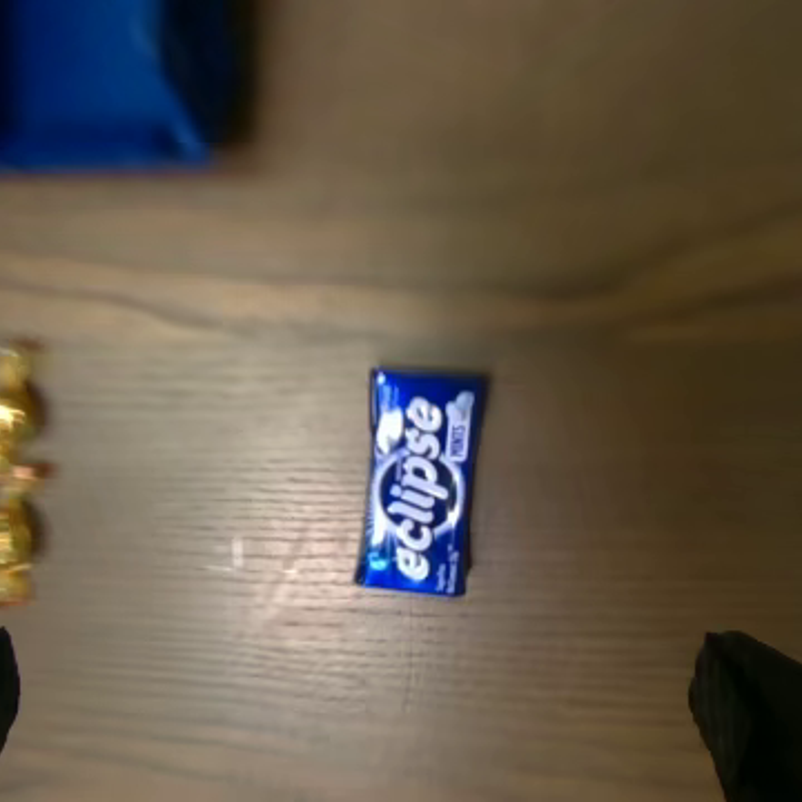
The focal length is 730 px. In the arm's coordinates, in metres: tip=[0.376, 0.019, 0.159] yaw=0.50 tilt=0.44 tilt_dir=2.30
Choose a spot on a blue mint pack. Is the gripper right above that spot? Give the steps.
Blue mint pack: pixel (426, 404)
Spot straight below the gripper: (413, 469)
Gap right in the image: about 0.004 m
Gap up in the image: about 0.022 m
Image right, in the arm's axes = (cos(yaw), sin(yaw)) = (cos(0.50), sin(0.50)) = (0.878, 0.479)
Image up, in the arm's axes = (-sin(yaw), cos(yaw)) = (-0.479, 0.878)
Move = gap right * image right + gap up * image up = 0.004 * (0.878, 0.479) + 0.022 * (-0.479, 0.878) = (-0.007, 0.021) m
New position = tip + move = (0.376, 0.019) + (-0.007, 0.021) = (0.369, 0.040) m
Length of the move = sqrt((-0.007)^2 + 0.021^2) = 0.022 m
Lined up (within 0.02 m)? 0.022 >= 0.02, so no
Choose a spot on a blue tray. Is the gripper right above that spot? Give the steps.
Blue tray: pixel (121, 112)
Spot straight below the gripper: (413, 469)
Gap right in the image: about -0.113 m
Gap up in the image: about 0.125 m
Image right, in the arm's axes = (cos(yaw), sin(yaw)) = (cos(0.50), sin(0.50)) = (0.878, 0.479)
Image up, in the arm's axes = (-sin(yaw), cos(yaw)) = (-0.479, 0.878)
Move = gap right * image right + gap up * image up = -0.113 * (0.878, 0.479) + 0.125 * (-0.479, 0.878) = (-0.159, 0.056) m
New position = tip + move = (0.376, 0.019) + (-0.159, 0.056) = (0.217, 0.075) m
Length of the move = sqrt((-0.159)^2 + 0.056^2) = 0.169 m
Lined up (within 0.02 m)? 0.169 >= 0.02, so no
